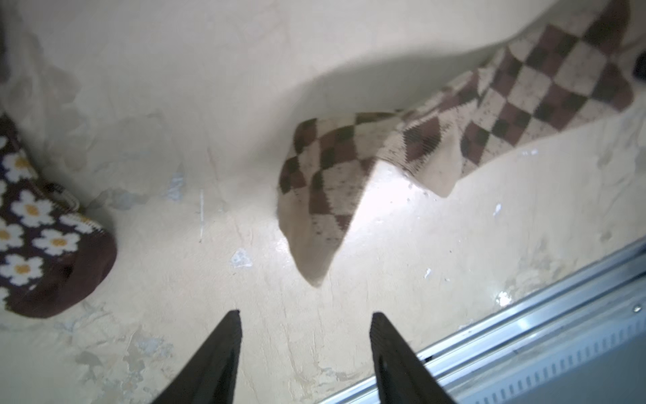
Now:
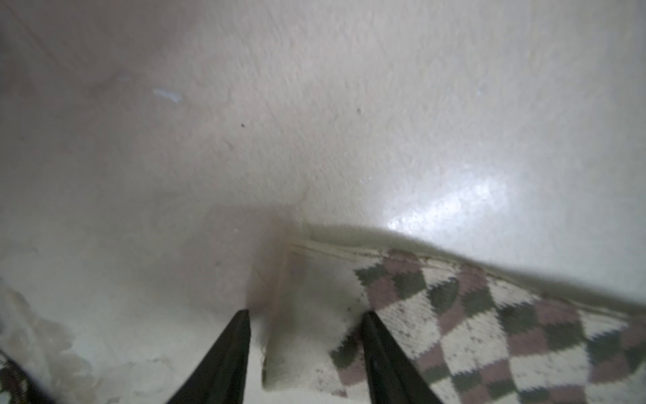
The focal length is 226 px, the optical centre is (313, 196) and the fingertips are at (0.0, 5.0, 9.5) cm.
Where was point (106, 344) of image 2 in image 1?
[108, 98]
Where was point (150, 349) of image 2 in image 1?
[149, 102]
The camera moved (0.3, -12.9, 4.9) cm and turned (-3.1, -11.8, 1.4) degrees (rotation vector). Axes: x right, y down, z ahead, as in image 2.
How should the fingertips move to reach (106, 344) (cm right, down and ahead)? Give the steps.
In image 1: (108, 98)
Lens distortion: small
Without the rotation = (108, 98) rotated by (3.1, 11.8, -1.4) degrees = (175, 103)
Shift in y = 103 - 344 = -241 px
Pixels from centre = 103 - 196 = -93 px
Depth = (focal length * move down - pixels from centre * move ahead) / shift = (226 * (-12.9) - (-93) * 4.9) / (-241) = (-2915.4 - (-455.7)) / (-241) = -2459.7 / (-241) = 10.2 cm
Right of the camera ~ -9.3 cm
Down from the camera ~ 6.3 cm
Offset = (right, down, depth) - fingertips = (-9.3, 6.3, 10.2) - (0.0, 5.0, 9.5) = (-9.3, 1.3, 0.7) cm
Between the fingers? no
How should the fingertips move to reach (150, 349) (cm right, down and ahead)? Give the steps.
In image 1: (149, 102)
Lens distortion: small
Without the rotation = (149, 102) rotated by (3.1, 11.8, -1.4) degrees = (207, 102)
Shift in y = 102 - 349 = -247 px
Pixels from centre = 102 - 196 = -94 px
Depth = (focal length * move down - pixels from centre * move ahead) / shift = (226 * (-12.9) - (-94) * 4.9) / (-247) = (-2915.4 - (-460.6)) / (-247) = -2454.8 / (-247) = 9.9 cm
Right of the camera ~ -7.2 cm
Down from the camera ~ 6.3 cm
Offset = (right, down, depth) - fingertips = (-7.2, 6.3, 9.9) - (0.0, 5.0, 9.5) = (-7.2, 1.3, 0.4) cm
Between the fingers? no
